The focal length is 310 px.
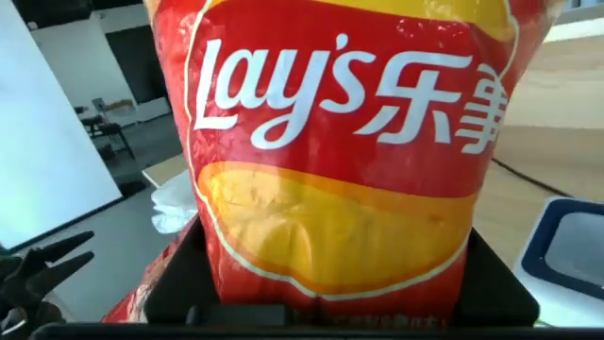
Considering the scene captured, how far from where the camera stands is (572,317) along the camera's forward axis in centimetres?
19.6
